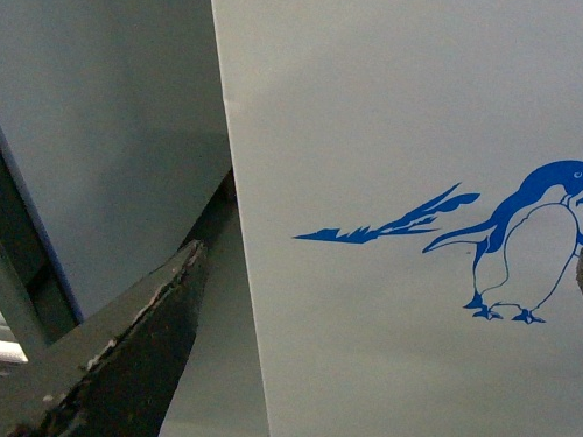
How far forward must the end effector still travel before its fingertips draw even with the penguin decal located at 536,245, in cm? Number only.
13.7
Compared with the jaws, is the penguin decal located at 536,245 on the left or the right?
right
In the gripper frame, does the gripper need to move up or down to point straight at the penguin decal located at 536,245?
down
